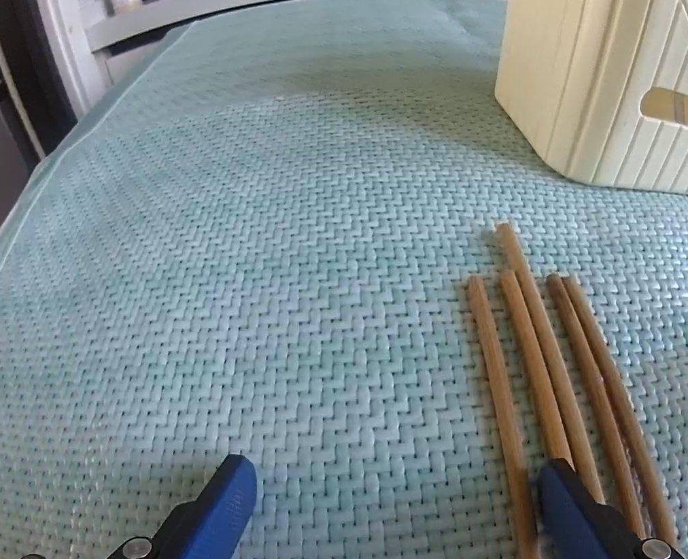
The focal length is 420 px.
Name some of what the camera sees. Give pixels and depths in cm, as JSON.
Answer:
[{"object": "teal woven mat", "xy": [262, 281], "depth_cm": 16.6}]

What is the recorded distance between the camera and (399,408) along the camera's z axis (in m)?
0.125

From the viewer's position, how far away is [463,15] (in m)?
0.464

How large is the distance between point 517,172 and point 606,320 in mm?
99

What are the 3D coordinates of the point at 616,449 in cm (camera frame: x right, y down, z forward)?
(8.5, 5.1, 10.3)

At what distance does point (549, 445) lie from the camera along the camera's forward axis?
0.109 meters

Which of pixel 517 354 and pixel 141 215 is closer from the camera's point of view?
pixel 517 354

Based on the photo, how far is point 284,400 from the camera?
131 mm

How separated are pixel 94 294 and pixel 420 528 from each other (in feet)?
0.557

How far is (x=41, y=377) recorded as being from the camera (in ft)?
0.479

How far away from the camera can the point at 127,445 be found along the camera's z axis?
0.405 ft

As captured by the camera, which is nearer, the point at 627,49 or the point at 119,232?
the point at 627,49

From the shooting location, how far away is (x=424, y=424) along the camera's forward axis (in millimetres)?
121

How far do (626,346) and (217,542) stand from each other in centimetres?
15.1

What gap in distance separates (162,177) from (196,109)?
0.304 ft

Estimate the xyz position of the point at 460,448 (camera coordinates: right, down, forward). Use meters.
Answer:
(0.034, 0.050, 0.114)

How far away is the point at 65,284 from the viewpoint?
181 mm

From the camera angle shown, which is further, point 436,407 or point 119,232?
point 119,232
